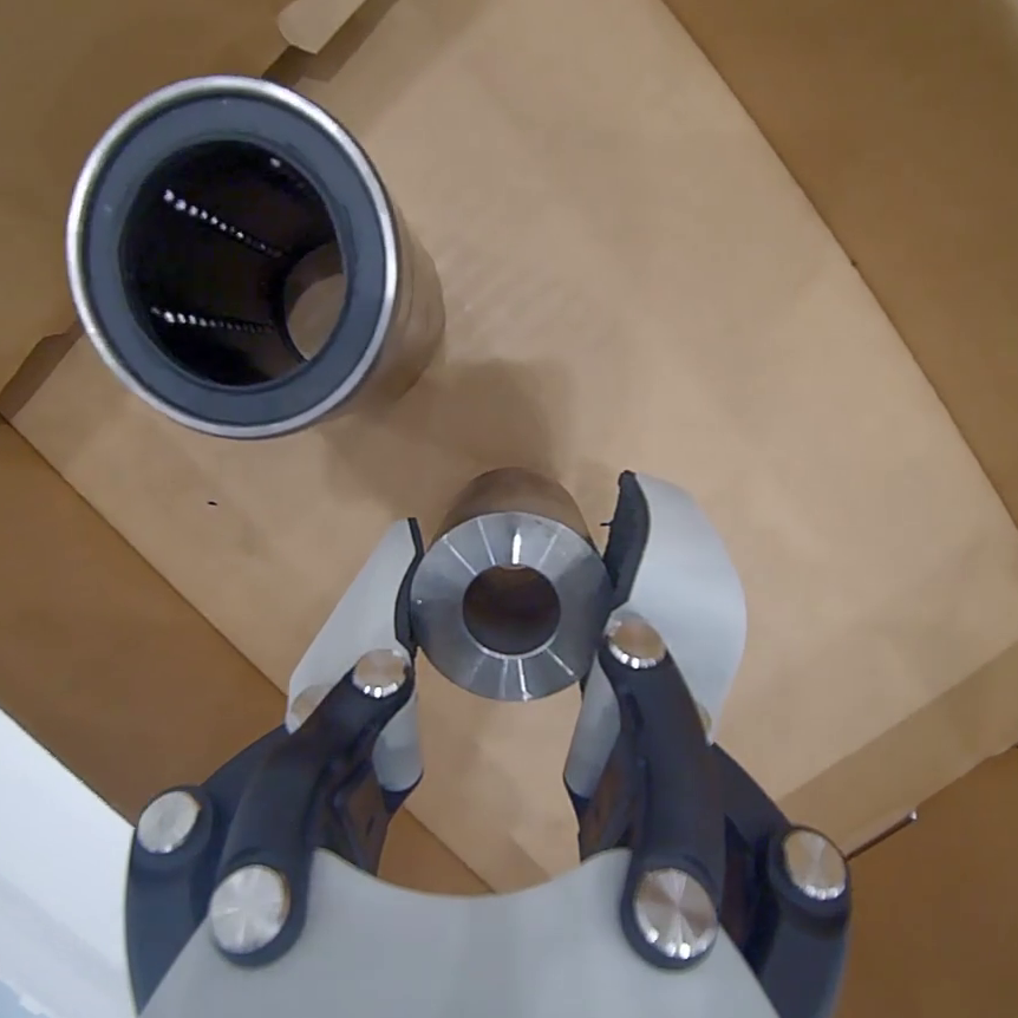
how wide the larger bearing cylinder near <234, 258> is? In m, please. Answer in JSON.
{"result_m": 0.049}

Let me know the depth of the small steel sleeve near <508, 618>. In m, please. Answer in JSON.
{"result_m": 0.109}

